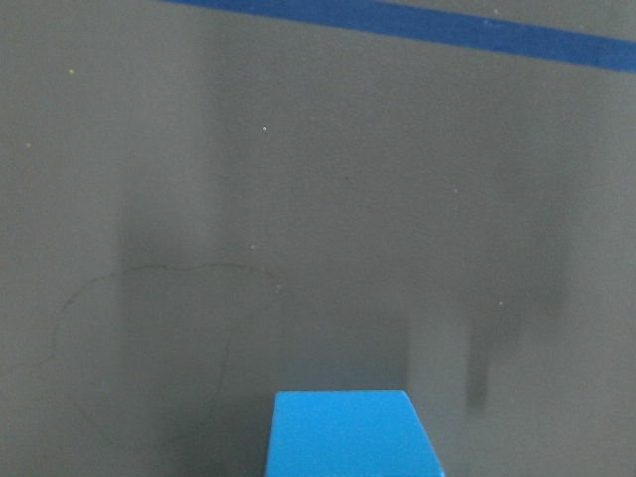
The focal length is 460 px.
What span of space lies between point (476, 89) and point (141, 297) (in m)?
0.138

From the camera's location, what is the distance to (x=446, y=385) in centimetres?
17.4

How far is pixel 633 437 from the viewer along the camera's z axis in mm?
180

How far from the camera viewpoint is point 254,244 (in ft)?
0.535

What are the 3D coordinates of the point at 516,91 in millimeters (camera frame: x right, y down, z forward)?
(68, -50, 158)

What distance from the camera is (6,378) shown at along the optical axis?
167 millimetres

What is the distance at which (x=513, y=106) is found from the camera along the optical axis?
0.522 feet

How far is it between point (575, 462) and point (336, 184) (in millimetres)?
145

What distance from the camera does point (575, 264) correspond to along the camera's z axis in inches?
6.63

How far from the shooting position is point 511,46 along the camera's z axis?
0.512 feet

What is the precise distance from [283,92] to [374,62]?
3.2 cm

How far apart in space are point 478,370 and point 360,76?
11.6 cm

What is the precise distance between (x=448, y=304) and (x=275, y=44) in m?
0.110

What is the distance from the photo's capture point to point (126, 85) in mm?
154

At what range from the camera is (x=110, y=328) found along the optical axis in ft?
0.544

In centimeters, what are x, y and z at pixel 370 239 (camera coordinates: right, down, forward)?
(1.9, 0.1, 16.4)

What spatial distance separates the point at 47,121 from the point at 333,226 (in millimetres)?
103

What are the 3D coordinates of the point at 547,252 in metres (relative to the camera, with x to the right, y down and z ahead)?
(0.084, 0.006, 0.167)
